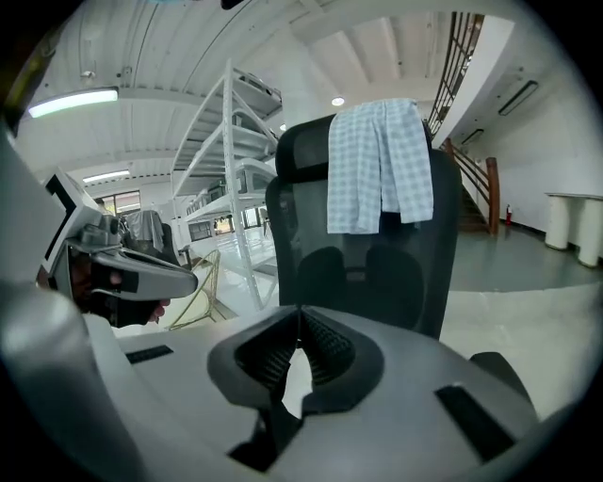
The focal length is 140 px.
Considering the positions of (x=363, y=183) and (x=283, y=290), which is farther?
(x=283, y=290)

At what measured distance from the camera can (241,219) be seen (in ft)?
2.24

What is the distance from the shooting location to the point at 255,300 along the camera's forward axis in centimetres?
77.4

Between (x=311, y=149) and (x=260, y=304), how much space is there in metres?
0.81

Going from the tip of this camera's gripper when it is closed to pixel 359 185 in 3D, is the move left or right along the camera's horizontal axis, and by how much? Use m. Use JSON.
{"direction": "right", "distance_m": 0.125}

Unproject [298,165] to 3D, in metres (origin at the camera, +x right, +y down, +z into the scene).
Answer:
(-0.008, -0.186, 0.337)

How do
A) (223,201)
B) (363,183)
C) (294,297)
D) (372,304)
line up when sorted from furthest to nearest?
(223,201)
(294,297)
(372,304)
(363,183)

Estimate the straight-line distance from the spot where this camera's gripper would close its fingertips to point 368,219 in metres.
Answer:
0.24

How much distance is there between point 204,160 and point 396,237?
1.30m

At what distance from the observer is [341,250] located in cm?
33.3

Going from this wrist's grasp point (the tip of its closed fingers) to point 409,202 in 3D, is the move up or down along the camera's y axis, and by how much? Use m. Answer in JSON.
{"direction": "up", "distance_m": 0.117}

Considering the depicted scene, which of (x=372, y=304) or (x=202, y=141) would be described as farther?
(x=202, y=141)

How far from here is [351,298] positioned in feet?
1.07

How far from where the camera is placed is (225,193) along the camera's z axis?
104.2 cm

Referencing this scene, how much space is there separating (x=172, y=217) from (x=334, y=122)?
5.23 m

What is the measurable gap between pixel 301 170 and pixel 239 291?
54.55 inches

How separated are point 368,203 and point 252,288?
0.72 metres

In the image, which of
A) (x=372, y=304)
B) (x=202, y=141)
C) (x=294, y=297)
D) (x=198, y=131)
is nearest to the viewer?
(x=372, y=304)

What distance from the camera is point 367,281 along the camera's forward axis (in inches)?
12.04

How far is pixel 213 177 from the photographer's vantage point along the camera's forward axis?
1.39 metres

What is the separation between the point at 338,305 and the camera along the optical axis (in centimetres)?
34.1

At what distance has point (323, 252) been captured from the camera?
0.35 meters

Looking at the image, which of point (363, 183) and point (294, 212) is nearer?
point (363, 183)

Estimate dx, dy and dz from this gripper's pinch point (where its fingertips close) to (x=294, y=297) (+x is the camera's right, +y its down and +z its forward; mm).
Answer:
(-13, 120, 289)

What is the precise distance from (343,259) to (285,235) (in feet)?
0.60

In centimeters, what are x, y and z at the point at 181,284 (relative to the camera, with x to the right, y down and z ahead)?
(-11.8, 4.5, 11.2)

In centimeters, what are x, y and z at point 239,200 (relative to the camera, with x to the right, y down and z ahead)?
(-33.6, -21.0, 72.8)
